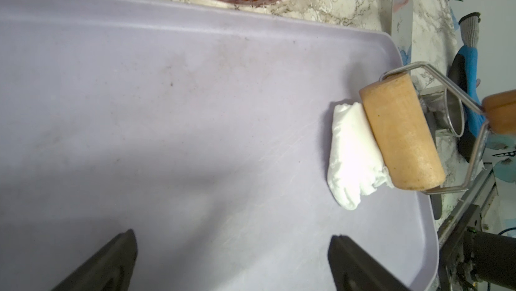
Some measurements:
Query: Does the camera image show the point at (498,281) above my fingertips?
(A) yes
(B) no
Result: B
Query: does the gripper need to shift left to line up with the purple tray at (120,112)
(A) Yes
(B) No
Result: A
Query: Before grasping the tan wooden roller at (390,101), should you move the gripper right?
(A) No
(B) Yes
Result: B
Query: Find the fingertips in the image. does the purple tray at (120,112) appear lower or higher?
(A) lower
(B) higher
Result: B
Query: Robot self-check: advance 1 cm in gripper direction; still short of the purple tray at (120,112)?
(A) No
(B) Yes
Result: B
